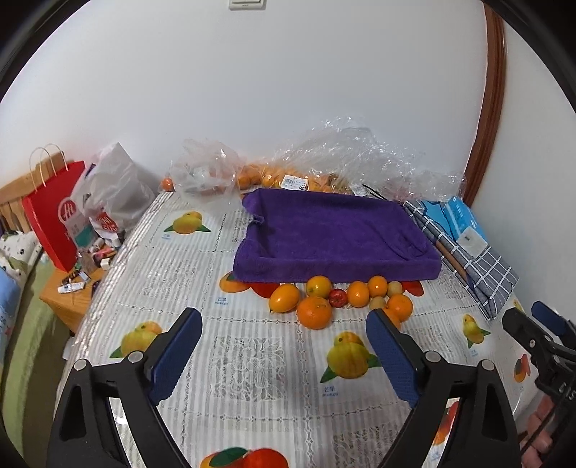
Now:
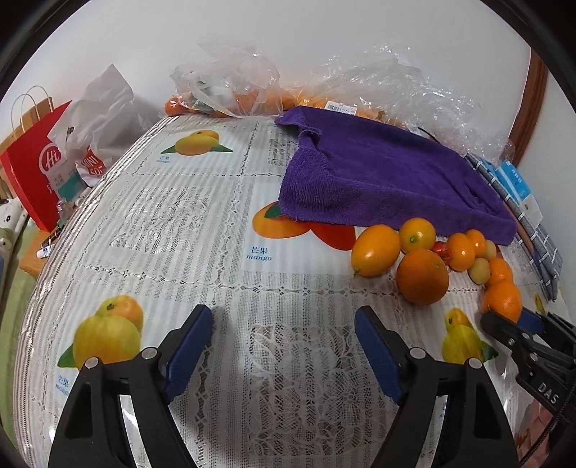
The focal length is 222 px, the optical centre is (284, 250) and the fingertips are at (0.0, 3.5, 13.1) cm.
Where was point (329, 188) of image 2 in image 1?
[257, 264]
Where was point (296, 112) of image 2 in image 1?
[254, 197]
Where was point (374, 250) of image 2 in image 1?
[282, 298]
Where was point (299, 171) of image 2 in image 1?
[242, 255]
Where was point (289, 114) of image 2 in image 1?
[248, 199]
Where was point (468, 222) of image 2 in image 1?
[372, 270]
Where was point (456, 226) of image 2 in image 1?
[358, 275]
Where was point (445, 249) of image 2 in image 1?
[339, 294]
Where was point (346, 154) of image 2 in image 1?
[288, 228]
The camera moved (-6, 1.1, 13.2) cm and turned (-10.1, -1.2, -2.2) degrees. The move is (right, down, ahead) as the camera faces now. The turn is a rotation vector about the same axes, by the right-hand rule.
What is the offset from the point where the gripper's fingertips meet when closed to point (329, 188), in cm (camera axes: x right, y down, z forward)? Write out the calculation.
Same point in image 1: (257, 264)
Lens distortion: small
Corrected for the turn = (257, 264) rotated by (10.1, 1.2, 2.2) degrees = (262, 224)
Parallax in x = 262 - 329 = -67 px
Pixels from centre = 262 - 284 = -22 px
Depth = (focal length · move right - pixels from centre · move ahead) / parallax = (222 · (-6) - (-22) · 13.2) / (-67) = (-1332 - (-290.4)) / (-67) = -1041.6 / (-67) = 15.5 cm
Right of the camera ≈ 3.3 cm
Down from the camera ≈ -4.5 cm
Offset = (right, down, depth) - fingertips = (3.3, -4.5, 15.5) - (0.0, 3.5, 13.1) = (3.3, -8.0, 2.4) cm
Would closing now pinch that exact spot? no
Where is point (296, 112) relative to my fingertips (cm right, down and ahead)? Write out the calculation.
Same point in image 1: (254, 197)
Lens distortion: too large to triangulate
Depth ≈ 25.4 cm
Right of the camera ≈ 1.7 cm
Down from the camera ≈ -18.3 cm
Offset = (right, down, depth) - fingertips = (1.7, -18.3, 25.4) - (0.0, 3.5, 13.1) = (1.7, -21.8, 12.3) cm
Would closing now pinch that exact spot? no
